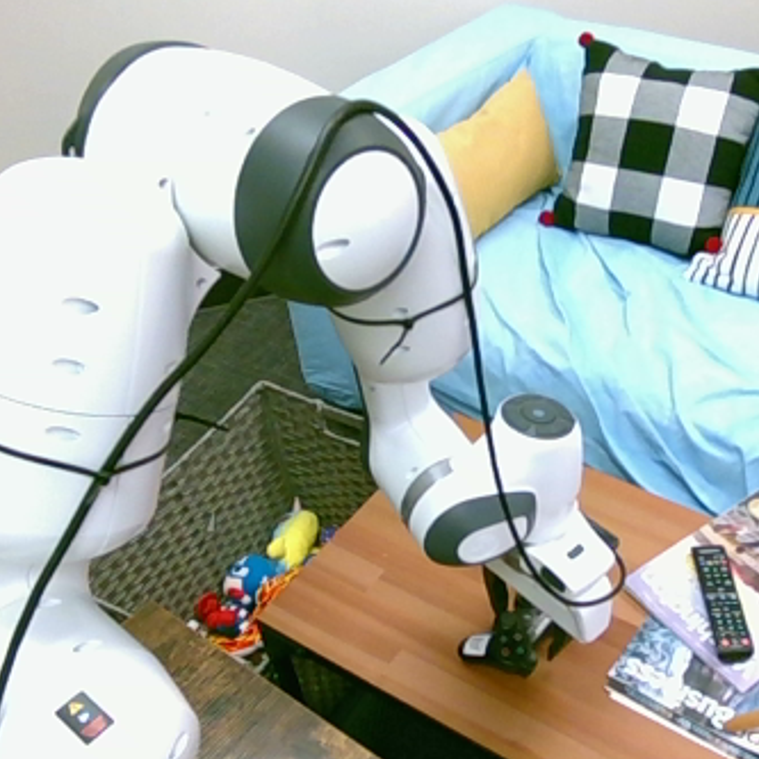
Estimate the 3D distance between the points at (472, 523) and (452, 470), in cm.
5.6
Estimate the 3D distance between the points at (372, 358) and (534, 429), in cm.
20.4
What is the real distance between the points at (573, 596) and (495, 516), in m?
0.158
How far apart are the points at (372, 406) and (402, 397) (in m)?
0.027
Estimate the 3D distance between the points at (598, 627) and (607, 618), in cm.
1.4
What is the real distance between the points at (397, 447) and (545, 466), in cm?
14.0
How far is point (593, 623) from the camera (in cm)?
95.4
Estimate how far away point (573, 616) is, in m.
0.967
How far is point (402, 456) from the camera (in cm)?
86.2
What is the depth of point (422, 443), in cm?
86.4
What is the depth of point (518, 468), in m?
0.830
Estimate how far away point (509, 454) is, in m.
0.829
